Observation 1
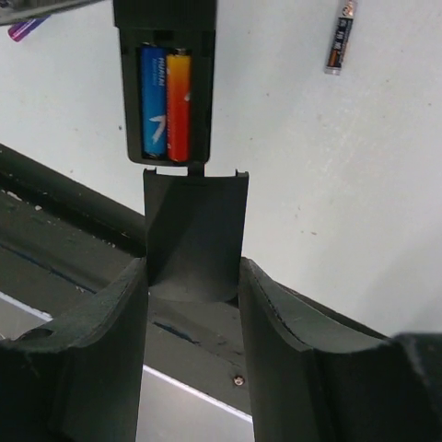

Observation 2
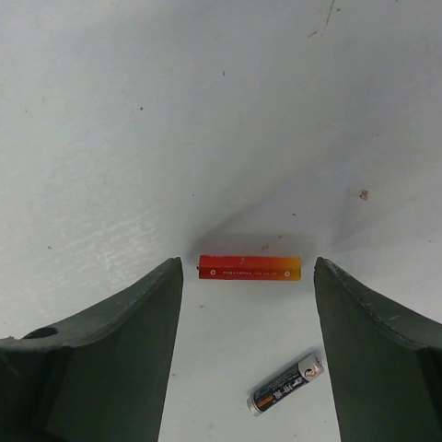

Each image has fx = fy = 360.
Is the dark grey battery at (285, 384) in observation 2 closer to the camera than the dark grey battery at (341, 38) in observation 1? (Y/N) Y
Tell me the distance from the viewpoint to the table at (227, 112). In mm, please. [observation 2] 137 millimeters
